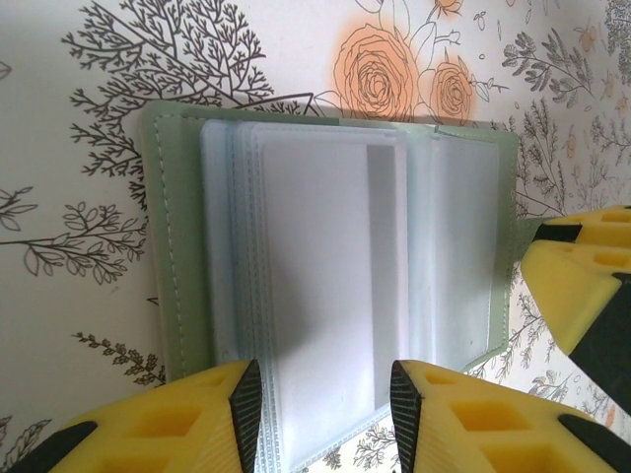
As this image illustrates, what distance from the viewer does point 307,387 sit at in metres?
0.105

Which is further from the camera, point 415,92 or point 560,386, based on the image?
point 560,386

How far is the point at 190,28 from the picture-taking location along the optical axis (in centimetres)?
9.2

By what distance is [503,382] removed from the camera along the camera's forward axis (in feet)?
0.663

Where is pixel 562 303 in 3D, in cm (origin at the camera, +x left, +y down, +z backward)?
(-8.7, 2.3, -13.6)

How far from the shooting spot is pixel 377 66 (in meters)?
0.129

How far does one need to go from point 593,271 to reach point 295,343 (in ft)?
0.330

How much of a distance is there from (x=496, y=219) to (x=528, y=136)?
0.056m

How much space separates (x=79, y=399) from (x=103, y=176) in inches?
1.97

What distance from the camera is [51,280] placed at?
8.0cm

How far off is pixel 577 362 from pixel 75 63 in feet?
0.564

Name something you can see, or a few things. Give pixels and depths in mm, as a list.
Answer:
- white credit card (315, 266): 104 mm

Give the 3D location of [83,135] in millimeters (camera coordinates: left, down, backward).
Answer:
(50, -22, -81)

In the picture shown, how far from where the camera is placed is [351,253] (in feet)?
0.366

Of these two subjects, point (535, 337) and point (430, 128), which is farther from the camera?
point (535, 337)

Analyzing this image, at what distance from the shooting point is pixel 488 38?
0.545 ft

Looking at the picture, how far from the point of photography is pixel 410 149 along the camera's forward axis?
4.97 inches

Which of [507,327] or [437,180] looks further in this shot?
[507,327]
